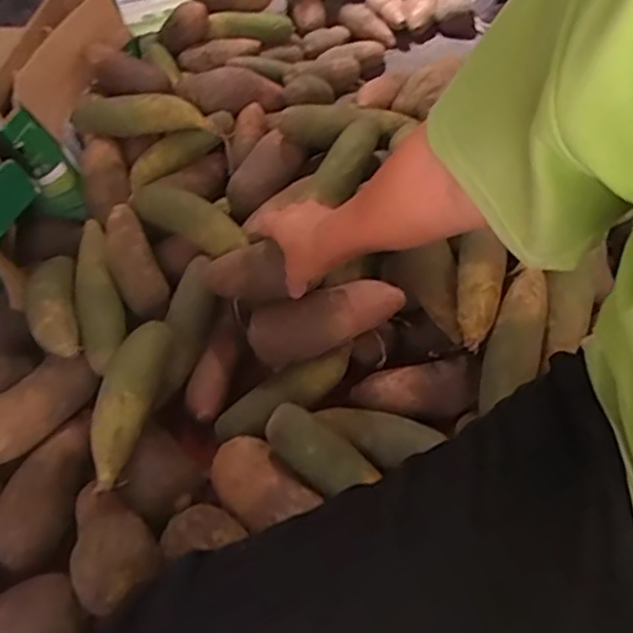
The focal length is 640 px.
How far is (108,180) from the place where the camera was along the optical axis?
2.959 feet

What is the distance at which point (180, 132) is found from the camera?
0.907 metres

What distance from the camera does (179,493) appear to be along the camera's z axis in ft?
2.185

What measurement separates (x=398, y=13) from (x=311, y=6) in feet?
0.612

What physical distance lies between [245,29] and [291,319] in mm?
748

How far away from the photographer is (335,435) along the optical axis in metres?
0.667

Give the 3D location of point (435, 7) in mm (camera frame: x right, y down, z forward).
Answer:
(263, -681, 1381)

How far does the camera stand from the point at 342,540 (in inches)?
11.17

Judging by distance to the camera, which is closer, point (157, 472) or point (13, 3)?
point (157, 472)

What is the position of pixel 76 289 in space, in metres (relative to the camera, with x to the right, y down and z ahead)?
(-0.302, -0.034, 0.795)

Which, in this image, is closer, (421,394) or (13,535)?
(13,535)

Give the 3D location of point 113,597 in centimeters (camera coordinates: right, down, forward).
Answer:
(-17.9, 24.6, 57.4)

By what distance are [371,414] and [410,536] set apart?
1.429 feet

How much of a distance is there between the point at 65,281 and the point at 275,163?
0.321m

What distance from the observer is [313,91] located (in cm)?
100.6

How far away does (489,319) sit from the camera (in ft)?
2.286

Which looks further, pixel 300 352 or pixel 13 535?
pixel 300 352

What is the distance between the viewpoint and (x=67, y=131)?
1005mm

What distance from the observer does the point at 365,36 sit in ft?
4.325

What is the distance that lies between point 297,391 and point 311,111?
1.314 feet

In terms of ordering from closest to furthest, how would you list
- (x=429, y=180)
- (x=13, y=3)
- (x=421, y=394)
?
(x=429, y=180) < (x=421, y=394) < (x=13, y=3)

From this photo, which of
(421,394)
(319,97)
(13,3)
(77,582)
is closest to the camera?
(77,582)

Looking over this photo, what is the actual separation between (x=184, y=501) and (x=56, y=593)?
0.139m
